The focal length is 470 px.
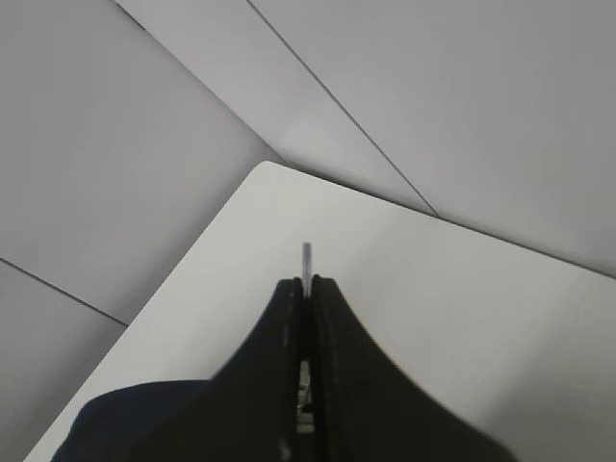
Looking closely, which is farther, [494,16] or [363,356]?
[494,16]

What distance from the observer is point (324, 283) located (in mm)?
113

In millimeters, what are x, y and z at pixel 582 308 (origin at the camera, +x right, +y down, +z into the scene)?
(158, 55, 276)

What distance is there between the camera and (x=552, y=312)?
0.940 ft

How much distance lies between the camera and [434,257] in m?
0.379

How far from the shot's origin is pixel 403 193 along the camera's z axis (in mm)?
428

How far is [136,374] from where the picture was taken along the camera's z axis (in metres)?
0.621

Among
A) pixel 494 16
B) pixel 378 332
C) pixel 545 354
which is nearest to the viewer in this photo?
pixel 494 16

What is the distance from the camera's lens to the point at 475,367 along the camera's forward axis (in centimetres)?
29.9

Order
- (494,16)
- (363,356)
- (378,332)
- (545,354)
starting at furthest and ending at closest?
(378,332)
(545,354)
(494,16)
(363,356)

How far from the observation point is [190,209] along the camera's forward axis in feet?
2.498

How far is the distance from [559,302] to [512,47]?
18.0 centimetres

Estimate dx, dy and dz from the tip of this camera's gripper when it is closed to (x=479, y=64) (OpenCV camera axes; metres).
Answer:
(0.070, -0.086, 0.072)

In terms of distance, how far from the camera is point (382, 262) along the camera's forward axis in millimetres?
418

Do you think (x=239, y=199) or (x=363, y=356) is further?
(x=239, y=199)

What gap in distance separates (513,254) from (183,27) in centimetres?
37.8

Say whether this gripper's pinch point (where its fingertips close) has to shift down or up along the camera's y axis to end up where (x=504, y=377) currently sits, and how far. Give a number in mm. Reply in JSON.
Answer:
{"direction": "down", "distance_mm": 72}

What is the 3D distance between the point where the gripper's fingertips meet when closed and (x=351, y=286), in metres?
0.312

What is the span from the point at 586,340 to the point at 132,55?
0.627m

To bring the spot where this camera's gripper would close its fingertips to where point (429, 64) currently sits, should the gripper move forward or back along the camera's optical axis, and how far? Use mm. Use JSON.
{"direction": "forward", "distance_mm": 96}

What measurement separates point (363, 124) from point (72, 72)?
0.469 metres

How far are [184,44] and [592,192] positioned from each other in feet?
1.566

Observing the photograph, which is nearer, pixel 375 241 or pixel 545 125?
pixel 545 125

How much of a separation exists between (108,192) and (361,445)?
2.338ft

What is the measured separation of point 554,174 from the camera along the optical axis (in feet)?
0.739

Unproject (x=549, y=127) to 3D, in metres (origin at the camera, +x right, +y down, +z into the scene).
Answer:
(0.099, -0.036, 0.197)

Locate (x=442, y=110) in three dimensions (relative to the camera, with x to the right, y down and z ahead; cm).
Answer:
(6.9, -5.4, 24.7)
